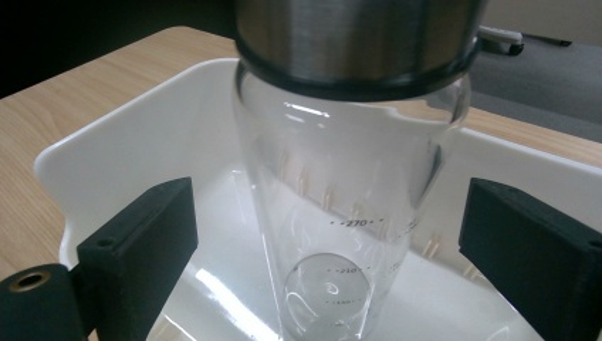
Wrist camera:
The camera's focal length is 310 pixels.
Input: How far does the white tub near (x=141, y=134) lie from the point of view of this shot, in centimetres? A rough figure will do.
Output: 17 cm.
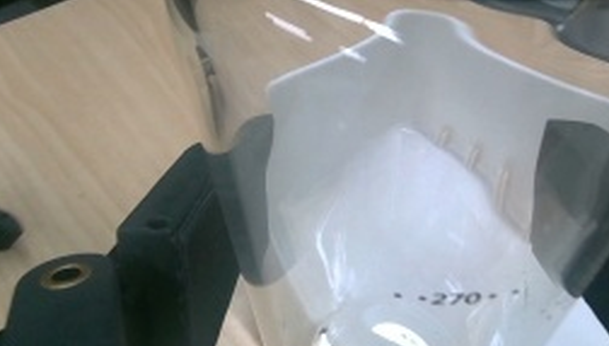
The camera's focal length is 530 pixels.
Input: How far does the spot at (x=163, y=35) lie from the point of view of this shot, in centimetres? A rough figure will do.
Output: 41 cm.
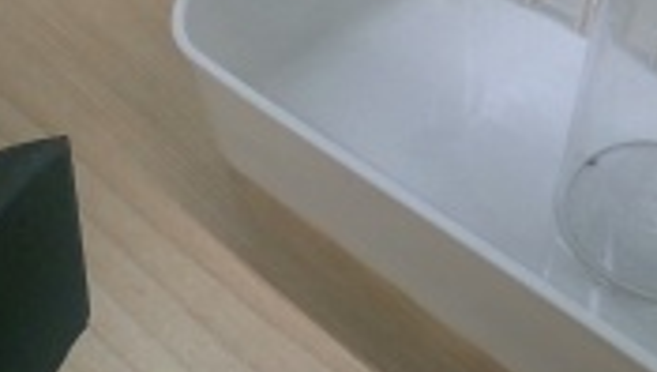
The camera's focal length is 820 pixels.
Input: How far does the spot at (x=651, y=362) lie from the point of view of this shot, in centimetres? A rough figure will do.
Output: 14 cm.
